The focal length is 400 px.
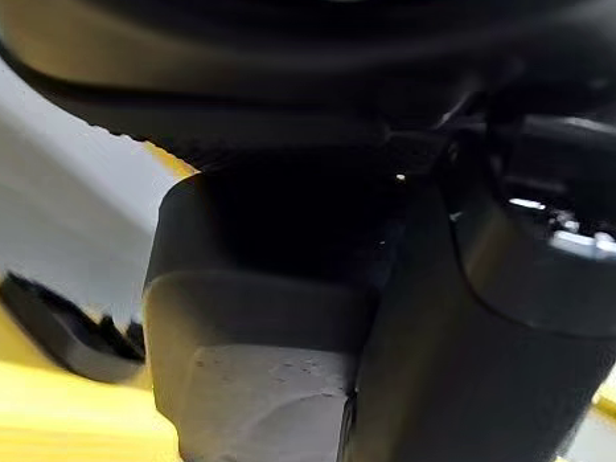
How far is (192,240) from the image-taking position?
8.3cm

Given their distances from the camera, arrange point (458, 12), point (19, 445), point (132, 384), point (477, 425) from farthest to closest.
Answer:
point (132, 384) → point (19, 445) → point (477, 425) → point (458, 12)

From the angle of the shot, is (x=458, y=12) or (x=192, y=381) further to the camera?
(x=192, y=381)

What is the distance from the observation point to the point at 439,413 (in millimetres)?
68

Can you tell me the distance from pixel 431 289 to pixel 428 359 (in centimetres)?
1.2

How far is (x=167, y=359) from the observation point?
93 millimetres

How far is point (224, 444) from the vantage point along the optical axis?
0.11 m

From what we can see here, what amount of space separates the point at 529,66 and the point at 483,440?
6.1cm

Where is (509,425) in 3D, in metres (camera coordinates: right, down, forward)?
(0.035, 0.034, 0.065)

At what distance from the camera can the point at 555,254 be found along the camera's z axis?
0.167 ft

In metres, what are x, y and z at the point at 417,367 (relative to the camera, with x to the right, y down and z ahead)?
(0.019, 0.024, 0.066)

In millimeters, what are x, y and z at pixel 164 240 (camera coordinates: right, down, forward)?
(-30, 2, 88)

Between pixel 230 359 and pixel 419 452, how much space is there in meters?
0.04

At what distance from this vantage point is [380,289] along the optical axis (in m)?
0.08

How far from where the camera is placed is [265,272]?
77mm

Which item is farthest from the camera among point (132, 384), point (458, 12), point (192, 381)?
point (132, 384)

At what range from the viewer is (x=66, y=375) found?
51.5 cm

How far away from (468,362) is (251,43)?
0.181 feet

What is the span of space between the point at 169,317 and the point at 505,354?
65mm

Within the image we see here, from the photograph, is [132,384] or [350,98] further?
[132,384]

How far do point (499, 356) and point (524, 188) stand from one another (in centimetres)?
2.6

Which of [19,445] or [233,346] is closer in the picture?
[233,346]

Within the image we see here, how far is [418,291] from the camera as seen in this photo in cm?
6.5
